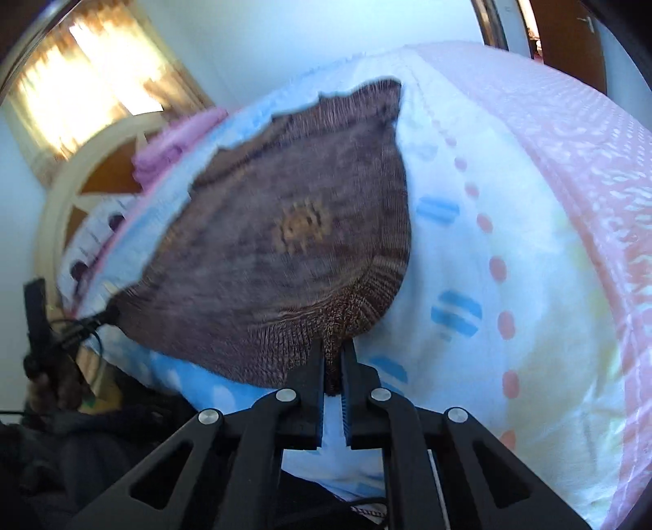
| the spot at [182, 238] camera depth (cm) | 31.2 |
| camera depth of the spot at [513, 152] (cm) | 15.1 |
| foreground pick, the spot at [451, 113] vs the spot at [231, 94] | spot at [451, 113] |
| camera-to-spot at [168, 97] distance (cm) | 112.2 |
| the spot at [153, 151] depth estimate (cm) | 101.7 |
